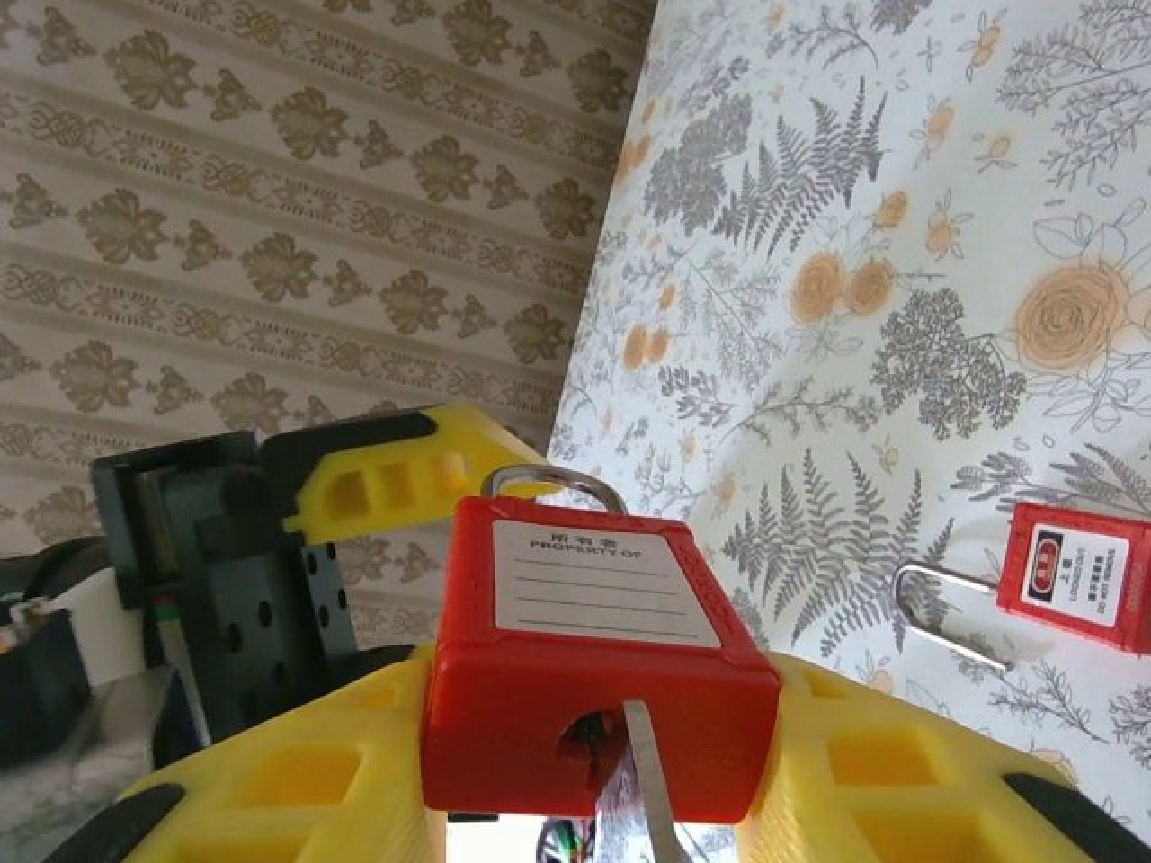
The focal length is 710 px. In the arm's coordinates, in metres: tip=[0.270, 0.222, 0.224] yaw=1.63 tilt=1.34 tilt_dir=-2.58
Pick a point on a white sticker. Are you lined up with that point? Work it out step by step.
White sticker: pixel (565, 579)
Spot straight below the gripper: (589, 698)
Error right in the picture ≈ 0.010 m, after correcting for the viewing angle (in raw pixels, the point is left of the landing spot)
Error up in the picture ≈ 0.012 m
Picture right, in the arm's axes = (cos(yaw), sin(yaw)) = (cos(1.63), sin(1.63)) = (-0.059, 0.998)
Picture up, in the arm's axes = (-sin(yaw), cos(yaw)) = (-0.998, -0.059)
Move = error right × picture right + error up × picture up = 0.010 × (-0.059, 0.998) + 0.012 × (-0.998, -0.059) = (-0.013, 0.009) m
Target = tip + move = (0.270, 0.222) + (-0.013, 0.009) = (0.257, 0.231) m
Length of the move = √((-0.013)² + 0.009²) = 0.016 m
Lined up (within 0.02 m)? 0.016 < 0.02, so yes
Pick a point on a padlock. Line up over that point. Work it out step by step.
Padlock: pixel (581, 612)
Spot straight below the gripper: (589, 698)
Error right in the picture ≈ 0.014 m
Error up in the picture ≈ 0.006 m
Picture right, in the arm's axes = (cos(yaw), sin(yaw)) = (cos(1.63), sin(1.63)) = (-0.059, 0.998)
Picture up, in the arm's axes = (-sin(yaw), cos(yaw)) = (-0.998, -0.059)
Move = error right × picture right + error up × picture up = 0.014 × (-0.059, 0.998) + 0.006 × (-0.998, -0.059) = (-0.007, 0.014) m
Target = tip + move = (0.270, 0.222) + (-0.007, 0.014) = (0.263, 0.236) m
Length of the move = √((-0.007)² + 0.014²) = 0.016 m
Lined up before moving (within 0.02 m)? 0.016 < 0.02, so yes
